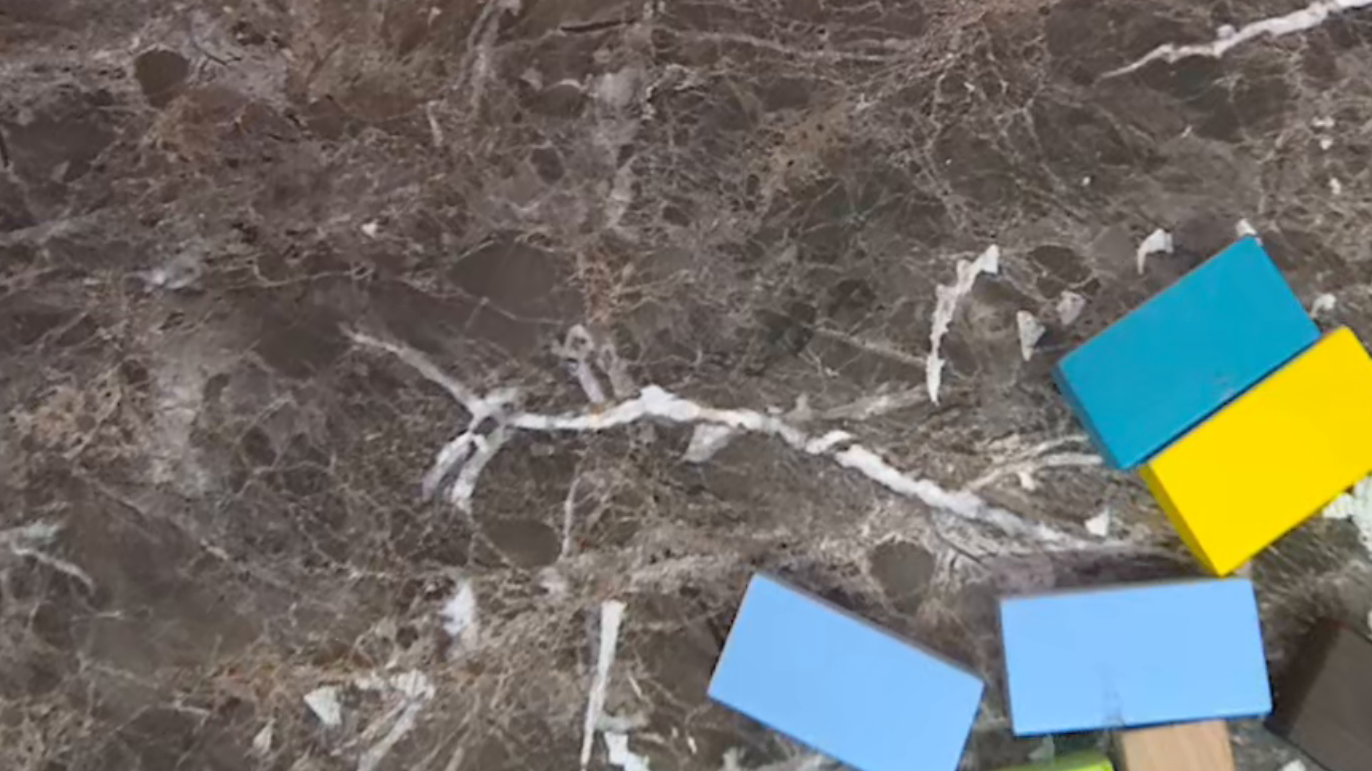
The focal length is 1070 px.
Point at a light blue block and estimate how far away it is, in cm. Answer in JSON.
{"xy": [823, 677], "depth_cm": 25.4}
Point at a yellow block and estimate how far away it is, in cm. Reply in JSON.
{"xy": [1289, 445], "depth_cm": 26.1}
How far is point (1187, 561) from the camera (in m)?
0.270
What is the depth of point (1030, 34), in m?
0.303
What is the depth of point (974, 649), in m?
0.268
